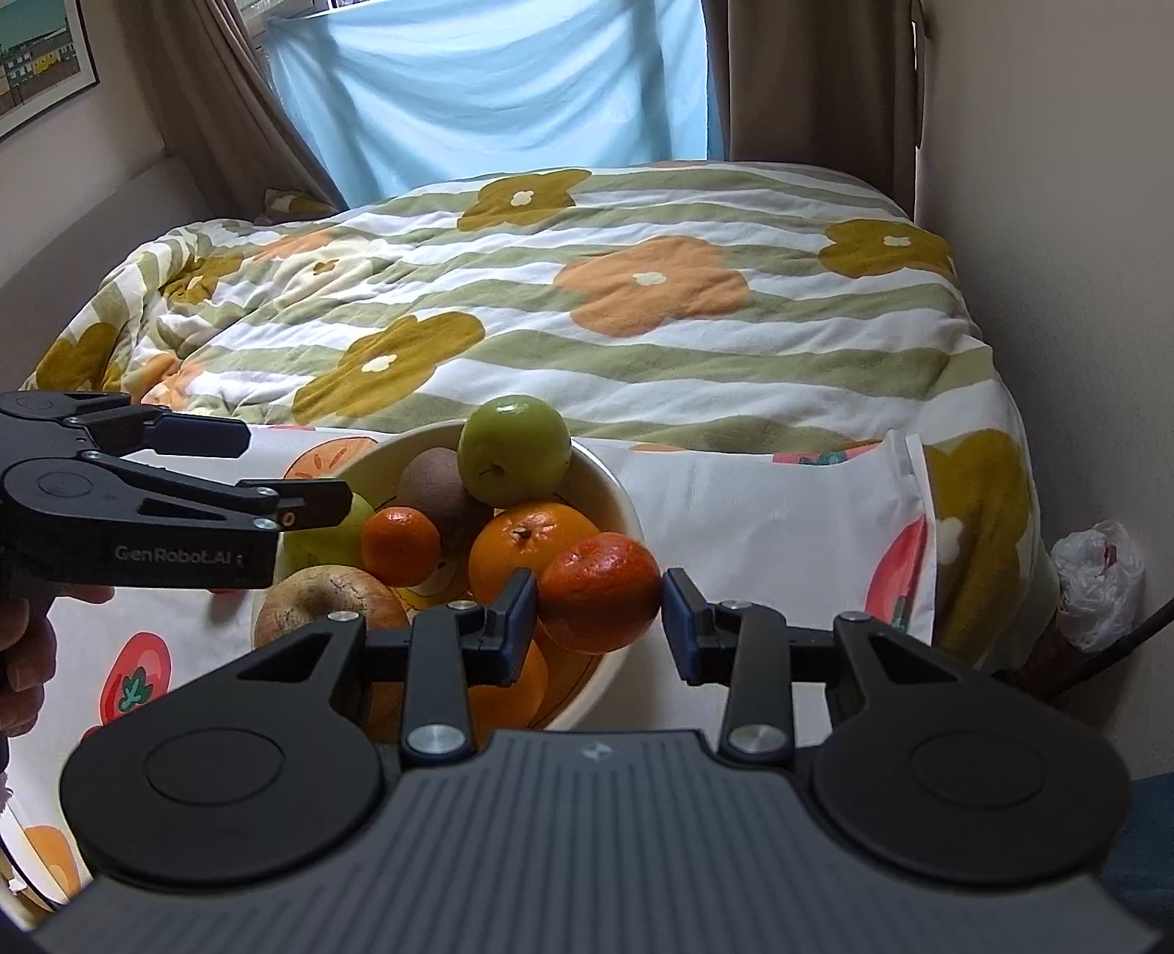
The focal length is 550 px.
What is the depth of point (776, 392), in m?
0.575
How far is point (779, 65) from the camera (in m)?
0.973
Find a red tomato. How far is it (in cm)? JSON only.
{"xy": [152, 677], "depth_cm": 24.3}
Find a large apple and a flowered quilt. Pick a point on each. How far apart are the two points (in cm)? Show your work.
Large apple: at (515, 442), depth ≈ 23.9 cm
Flowered quilt: at (706, 306), depth ≈ 72.1 cm
Gap across the image ≈ 27.0 cm
Depth gap = 72.1 - 23.9 = 48.2 cm
Distance = √(gap across the image² + depth gap²) = √(27.0² + 48.2²) = 55.2 cm
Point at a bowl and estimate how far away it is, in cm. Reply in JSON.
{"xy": [580, 680], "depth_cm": 20.5}
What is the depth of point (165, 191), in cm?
117.6
